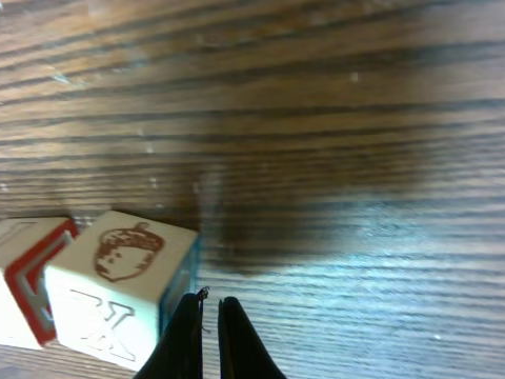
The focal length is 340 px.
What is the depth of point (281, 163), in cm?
8.6
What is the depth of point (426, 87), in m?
0.070
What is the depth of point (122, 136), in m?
0.095
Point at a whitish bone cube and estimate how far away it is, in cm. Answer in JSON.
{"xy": [119, 275], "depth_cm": 8.6}
